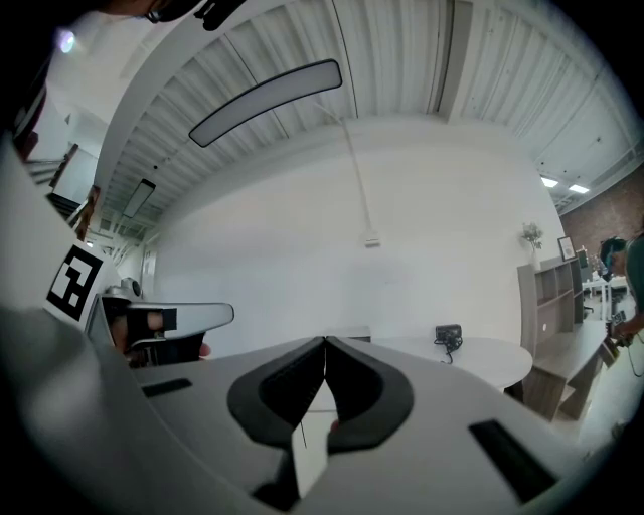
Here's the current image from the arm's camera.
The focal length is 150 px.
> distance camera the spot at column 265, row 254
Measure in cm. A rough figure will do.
106 centimetres
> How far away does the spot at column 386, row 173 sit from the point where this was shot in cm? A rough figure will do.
93 centimetres
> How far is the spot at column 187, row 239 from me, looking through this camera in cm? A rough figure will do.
143 centimetres
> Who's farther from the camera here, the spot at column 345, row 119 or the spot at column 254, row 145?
The spot at column 254, row 145
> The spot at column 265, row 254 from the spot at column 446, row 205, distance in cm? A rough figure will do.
128 centimetres
